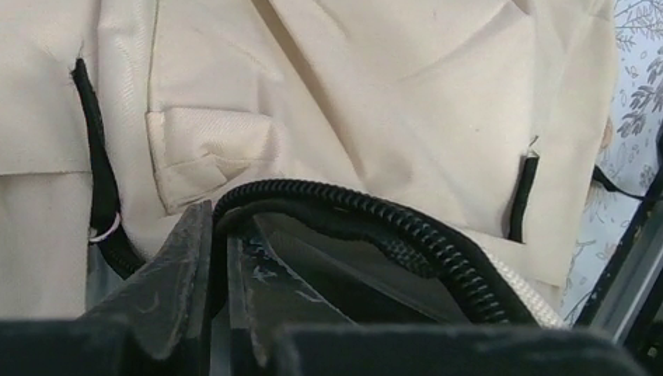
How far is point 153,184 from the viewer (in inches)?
8.98

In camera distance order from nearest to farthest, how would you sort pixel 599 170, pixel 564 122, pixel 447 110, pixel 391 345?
pixel 391 345, pixel 447 110, pixel 564 122, pixel 599 170

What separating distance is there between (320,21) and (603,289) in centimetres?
32.1

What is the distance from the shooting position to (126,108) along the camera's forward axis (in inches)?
8.59

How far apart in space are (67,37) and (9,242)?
0.078 metres

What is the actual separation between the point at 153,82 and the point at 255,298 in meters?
0.168

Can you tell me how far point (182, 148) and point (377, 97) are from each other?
10.3 cm

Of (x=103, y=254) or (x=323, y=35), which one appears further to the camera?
(x=323, y=35)

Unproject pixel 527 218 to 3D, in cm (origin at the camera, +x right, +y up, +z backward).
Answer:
(10.9, -1.6, -36.8)

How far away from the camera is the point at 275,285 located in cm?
9.2

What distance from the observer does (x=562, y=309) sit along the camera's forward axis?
1.450ft

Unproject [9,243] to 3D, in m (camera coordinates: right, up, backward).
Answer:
(-0.115, -0.020, -0.202)

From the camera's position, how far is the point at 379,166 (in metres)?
0.295

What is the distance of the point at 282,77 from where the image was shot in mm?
273

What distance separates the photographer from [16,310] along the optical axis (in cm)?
20.4

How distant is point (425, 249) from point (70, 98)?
15.5 cm

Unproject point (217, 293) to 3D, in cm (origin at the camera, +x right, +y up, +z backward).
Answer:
(-2.0, -1.8, -10.5)

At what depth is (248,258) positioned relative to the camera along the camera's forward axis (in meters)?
0.103

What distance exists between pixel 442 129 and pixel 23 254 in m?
0.206

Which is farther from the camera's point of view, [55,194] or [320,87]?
[320,87]

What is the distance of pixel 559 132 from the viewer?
15.45 inches

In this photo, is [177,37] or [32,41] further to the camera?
[177,37]

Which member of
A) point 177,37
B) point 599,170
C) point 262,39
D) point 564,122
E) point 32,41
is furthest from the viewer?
point 599,170
